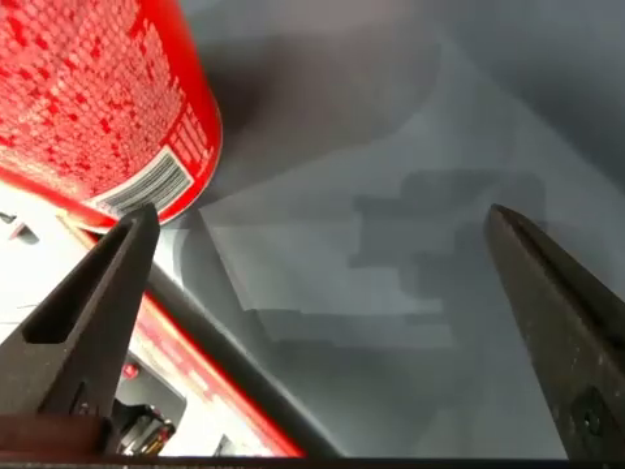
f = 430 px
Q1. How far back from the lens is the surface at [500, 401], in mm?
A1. Roughly 150 millimetres

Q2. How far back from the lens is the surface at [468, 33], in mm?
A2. Roughly 165 millimetres

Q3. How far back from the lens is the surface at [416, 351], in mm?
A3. Roughly 149 millimetres

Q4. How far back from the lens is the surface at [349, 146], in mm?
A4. Roughly 155 millimetres

